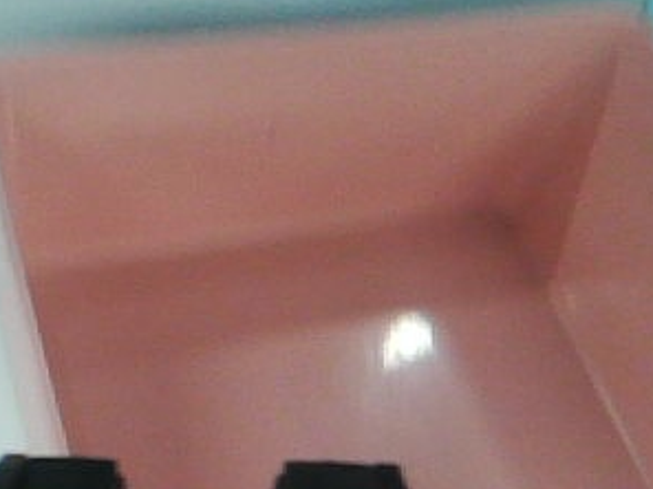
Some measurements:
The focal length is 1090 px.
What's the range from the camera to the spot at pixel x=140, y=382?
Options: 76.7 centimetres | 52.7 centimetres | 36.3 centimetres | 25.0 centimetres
36.3 centimetres
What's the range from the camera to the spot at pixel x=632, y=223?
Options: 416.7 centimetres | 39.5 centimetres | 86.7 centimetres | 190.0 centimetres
39.5 centimetres
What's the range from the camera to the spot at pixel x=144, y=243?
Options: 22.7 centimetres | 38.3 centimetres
38.3 centimetres
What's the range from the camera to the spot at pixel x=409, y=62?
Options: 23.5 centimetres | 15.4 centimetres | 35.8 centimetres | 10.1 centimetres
35.8 centimetres
